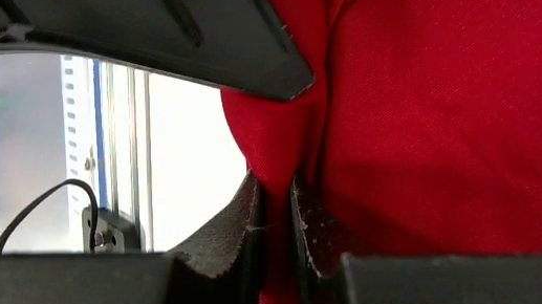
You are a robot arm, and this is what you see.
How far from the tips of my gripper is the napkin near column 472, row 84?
74 millimetres
